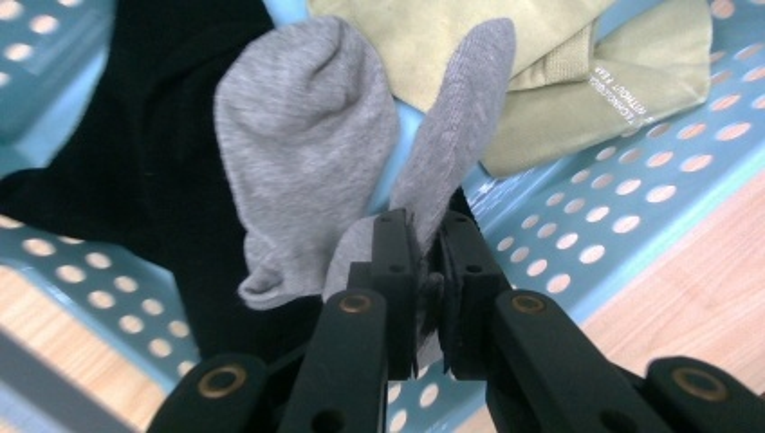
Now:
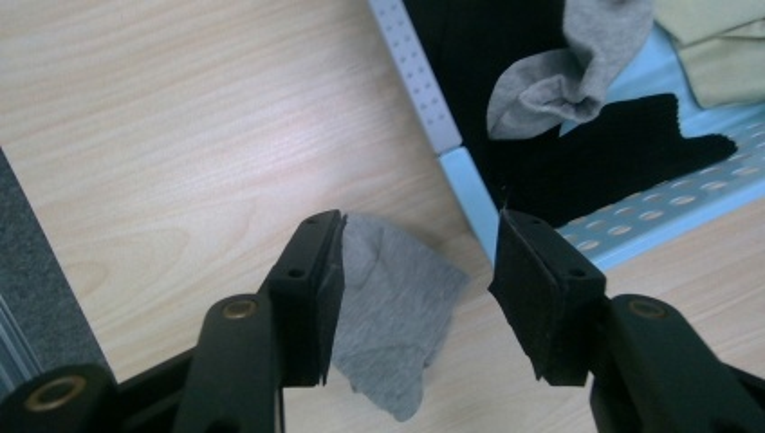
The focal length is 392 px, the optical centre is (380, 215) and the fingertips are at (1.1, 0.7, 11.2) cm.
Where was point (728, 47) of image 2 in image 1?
[508, 106]
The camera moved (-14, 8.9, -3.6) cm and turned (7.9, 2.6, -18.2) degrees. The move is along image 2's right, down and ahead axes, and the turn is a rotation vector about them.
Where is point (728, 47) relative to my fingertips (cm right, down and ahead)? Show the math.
In image 1: (508, 106)
Lens distortion: small
Without the rotation = (508, 106) rotated by (-7.9, -2.6, 18.2) degrees = (505, 203)
Parallax in x = 505 − 728 = -223 px
Pixels from centre = 505 − 380 = 125 px
Depth = (focal length × move right − pixels from centre × move ahead) / parallax = (392 × (-14) − 125 × (-3.6)) / (-223) = (-5488 − (-450)) / (-223) = -5038 / (-223) = 22.6 cm
Right of the camera ≈ 20.2 cm
Down from the camera ≈ -9.8 cm
Offset = (right, down, depth) − fingertips = (20.2, -9.8, 22.6) − (1.1, 0.7, 11.2) = (19.1, -10.5, 11.4) cm
Between the fingers? no
